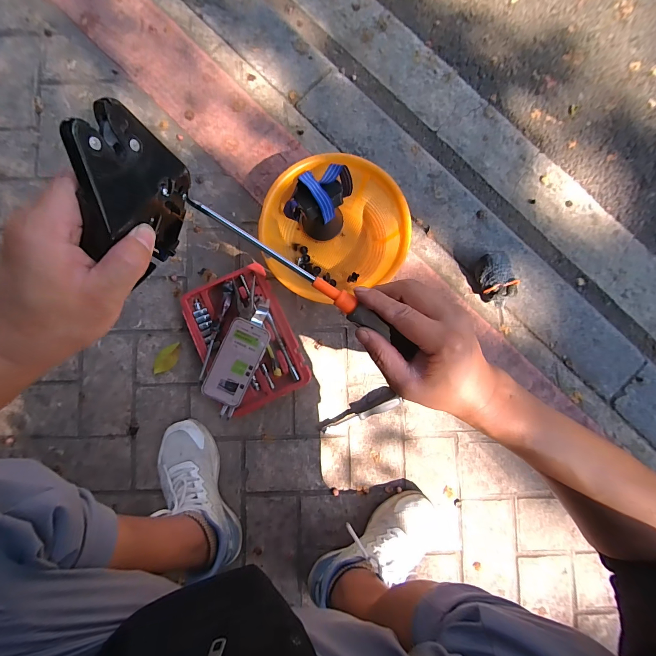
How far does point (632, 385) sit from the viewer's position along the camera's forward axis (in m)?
0.678

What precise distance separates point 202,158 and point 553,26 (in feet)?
3.187

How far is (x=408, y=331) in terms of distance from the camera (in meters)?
0.246

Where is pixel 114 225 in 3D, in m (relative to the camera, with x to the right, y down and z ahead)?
(-0.130, -0.063, 0.192)

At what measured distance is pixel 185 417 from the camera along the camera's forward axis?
63.2cm

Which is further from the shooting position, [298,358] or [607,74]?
[607,74]

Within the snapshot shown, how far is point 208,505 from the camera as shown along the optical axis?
21.00 inches

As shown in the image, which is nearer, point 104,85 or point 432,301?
point 432,301

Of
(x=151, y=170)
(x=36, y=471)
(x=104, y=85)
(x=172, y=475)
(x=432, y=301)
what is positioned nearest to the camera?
(x=151, y=170)

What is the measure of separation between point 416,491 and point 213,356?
476mm

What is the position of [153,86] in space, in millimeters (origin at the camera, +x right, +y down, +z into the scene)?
(-375, -520, 678)

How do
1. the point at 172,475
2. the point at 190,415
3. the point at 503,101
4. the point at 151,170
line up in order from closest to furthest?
the point at 151,170, the point at 172,475, the point at 190,415, the point at 503,101

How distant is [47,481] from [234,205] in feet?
1.787

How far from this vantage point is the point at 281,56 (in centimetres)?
70.8

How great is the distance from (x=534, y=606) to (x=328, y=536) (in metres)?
0.436

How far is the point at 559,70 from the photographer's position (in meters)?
0.814

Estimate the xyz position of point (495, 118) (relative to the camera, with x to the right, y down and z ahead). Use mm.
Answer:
(423, -529, 794)

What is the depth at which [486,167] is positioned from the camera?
0.780 meters

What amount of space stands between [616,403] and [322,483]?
648 millimetres

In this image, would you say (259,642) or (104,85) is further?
(104,85)

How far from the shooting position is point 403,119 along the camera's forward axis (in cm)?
78.4

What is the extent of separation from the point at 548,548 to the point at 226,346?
2.507 ft

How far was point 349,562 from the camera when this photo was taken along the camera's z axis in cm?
53.0
